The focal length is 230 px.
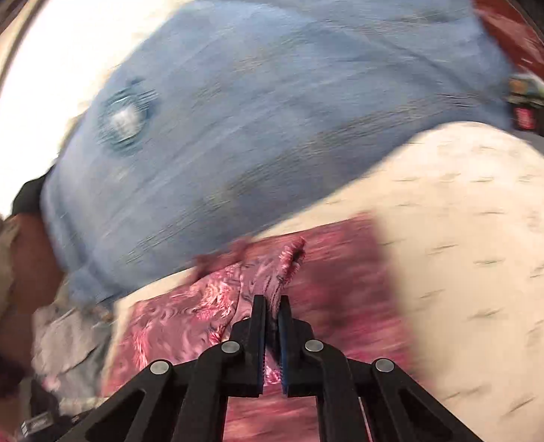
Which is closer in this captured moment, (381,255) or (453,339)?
(453,339)

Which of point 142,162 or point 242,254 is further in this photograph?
point 142,162

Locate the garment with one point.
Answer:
(263, 277)

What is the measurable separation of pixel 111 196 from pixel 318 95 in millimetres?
428

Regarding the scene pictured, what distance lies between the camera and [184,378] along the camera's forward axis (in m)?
0.057

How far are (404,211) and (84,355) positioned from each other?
67.9 centimetres

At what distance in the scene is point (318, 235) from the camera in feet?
0.820

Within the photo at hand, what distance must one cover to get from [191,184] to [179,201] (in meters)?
0.038

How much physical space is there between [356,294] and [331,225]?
9.7cm

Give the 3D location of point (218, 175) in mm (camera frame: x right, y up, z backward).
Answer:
(-81, 70, -341)

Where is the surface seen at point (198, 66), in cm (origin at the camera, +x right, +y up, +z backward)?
(-11.1, 24.3, -28.5)

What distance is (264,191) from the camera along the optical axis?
13.31 inches

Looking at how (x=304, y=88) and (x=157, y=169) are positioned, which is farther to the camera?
(x=157, y=169)

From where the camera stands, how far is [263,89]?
0.933 feet

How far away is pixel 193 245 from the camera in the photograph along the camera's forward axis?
39.2cm

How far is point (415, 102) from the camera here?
0.802 ft

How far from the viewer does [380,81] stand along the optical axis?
246 mm

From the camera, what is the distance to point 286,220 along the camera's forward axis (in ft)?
1.105
